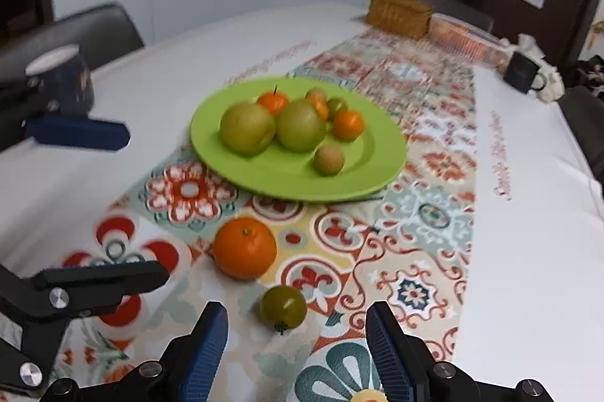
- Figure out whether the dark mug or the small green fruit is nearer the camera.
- The small green fruit
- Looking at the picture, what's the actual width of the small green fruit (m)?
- 0.029 m
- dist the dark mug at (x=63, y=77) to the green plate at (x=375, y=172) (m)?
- 0.365 m
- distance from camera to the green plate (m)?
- 0.280 m
